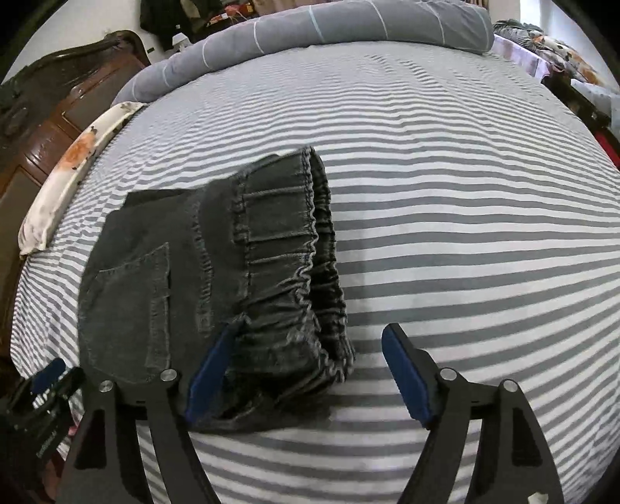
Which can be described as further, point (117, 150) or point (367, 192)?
point (117, 150)

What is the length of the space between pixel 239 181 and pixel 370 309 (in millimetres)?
117

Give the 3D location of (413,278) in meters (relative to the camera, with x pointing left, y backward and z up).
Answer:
(-0.070, -0.149, -0.010)

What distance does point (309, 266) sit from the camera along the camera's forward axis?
0.11 m

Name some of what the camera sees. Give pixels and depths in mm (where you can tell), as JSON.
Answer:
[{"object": "pants", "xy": [217, 279], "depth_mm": 144}, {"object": "dark wooden headboard", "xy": [47, 116]}]

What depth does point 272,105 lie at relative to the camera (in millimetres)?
301

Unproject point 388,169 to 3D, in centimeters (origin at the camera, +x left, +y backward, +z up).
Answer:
(-7.3, -19.6, 8.4)

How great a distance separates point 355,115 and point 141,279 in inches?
11.29

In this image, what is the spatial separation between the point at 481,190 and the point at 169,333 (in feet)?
0.92

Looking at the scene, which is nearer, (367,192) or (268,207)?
(268,207)

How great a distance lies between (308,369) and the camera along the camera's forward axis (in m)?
0.10

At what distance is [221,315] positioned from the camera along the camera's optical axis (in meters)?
0.13

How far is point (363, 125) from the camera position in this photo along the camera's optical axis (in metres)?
0.23

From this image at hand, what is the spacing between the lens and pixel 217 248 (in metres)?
0.15

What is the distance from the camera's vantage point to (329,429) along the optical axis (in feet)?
0.39

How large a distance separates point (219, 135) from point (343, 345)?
12.38 inches

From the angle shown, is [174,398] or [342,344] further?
[342,344]

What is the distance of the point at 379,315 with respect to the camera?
0.14m
